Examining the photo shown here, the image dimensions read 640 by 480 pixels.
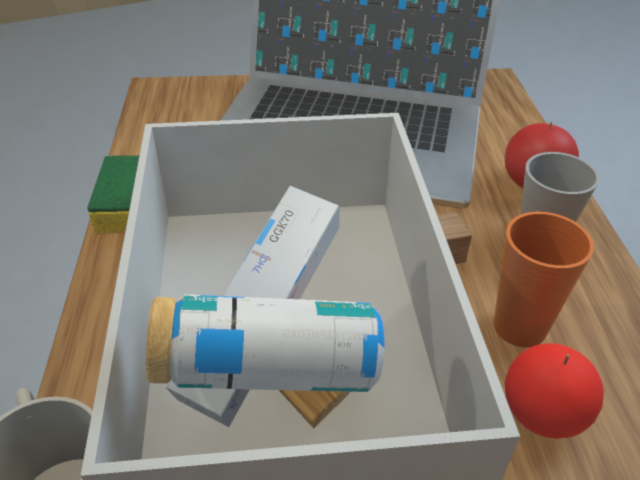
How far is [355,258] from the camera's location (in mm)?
675

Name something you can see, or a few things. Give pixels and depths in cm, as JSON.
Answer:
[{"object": "laptop", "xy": [378, 73], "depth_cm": 91.1}, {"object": "mug", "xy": [43, 438], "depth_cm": 47.1}]

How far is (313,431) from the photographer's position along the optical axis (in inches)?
20.55

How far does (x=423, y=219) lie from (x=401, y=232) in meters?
0.095

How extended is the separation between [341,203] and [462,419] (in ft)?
1.045

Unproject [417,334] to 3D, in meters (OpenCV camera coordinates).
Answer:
(0.091, 0.088, 0.599)

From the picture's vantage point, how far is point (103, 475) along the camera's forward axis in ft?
1.214

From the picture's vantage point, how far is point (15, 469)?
1.524 ft

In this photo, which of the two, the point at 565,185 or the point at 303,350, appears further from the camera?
the point at 565,185

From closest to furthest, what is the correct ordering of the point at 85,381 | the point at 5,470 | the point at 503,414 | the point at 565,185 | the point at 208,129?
the point at 503,414
the point at 5,470
the point at 85,381
the point at 208,129
the point at 565,185

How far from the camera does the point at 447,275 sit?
1.644 feet

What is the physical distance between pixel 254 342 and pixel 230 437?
0.147 meters

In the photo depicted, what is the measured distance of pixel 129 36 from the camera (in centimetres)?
306.1

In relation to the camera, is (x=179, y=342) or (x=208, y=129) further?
(x=208, y=129)

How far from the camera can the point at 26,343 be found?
1.675m

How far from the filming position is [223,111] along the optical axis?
2.953 ft

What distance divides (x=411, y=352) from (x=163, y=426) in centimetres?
22.5

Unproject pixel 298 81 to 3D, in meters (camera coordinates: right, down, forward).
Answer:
(-0.032, -0.232, 0.940)
